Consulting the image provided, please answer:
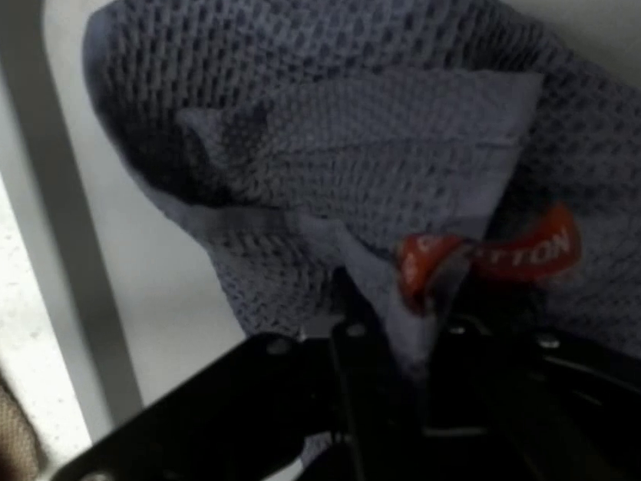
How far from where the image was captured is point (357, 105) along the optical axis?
152 mm

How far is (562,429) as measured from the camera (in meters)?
0.089

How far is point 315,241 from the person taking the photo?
160 mm

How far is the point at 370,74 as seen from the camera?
153mm

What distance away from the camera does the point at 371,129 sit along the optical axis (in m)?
0.151

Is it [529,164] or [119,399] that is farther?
[119,399]

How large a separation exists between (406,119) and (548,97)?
40 mm

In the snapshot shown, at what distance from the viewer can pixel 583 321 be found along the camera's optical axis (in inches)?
6.23

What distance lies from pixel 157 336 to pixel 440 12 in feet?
0.515

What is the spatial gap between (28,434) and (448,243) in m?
0.215

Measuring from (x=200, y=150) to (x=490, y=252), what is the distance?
86mm

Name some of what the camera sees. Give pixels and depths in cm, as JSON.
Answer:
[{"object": "tray", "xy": [36, 145], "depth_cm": 17.9}, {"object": "red tag", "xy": [532, 252], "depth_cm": 15.3}, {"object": "cloth", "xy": [328, 121], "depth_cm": 15.5}]

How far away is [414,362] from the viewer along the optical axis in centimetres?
11.9

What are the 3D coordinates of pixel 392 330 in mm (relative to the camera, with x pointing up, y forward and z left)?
(-20, 126, -16)

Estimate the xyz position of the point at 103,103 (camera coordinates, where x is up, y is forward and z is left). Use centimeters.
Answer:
(3.8, 15.2, 6.1)

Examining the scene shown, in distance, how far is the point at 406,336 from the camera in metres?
0.123

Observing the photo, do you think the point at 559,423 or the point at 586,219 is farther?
the point at 586,219

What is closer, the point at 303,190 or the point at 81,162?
the point at 303,190
